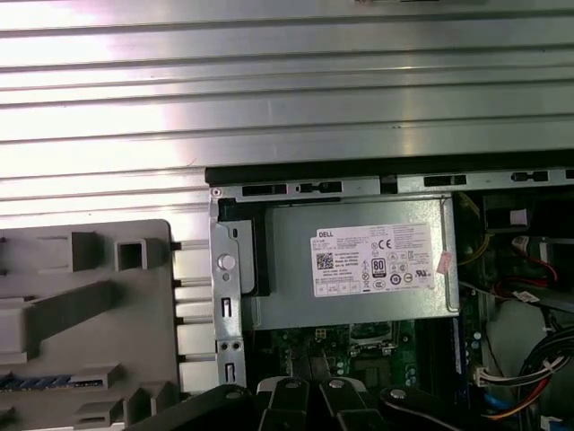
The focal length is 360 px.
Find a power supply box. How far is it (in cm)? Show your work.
Location: (360, 260)
Endpoints: (268, 267), (454, 253)
Apparent size = √((454 − 268)² + (267 − 253)²) = 187 px
Actual size ≈ 12.0 cm
Depth = focal length × actual size ÷ apparent size = 360 × 12.0 ÷ 187 = 23.1 cm
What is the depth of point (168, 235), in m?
0.374
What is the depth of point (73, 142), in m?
0.379
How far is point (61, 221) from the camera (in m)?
0.376
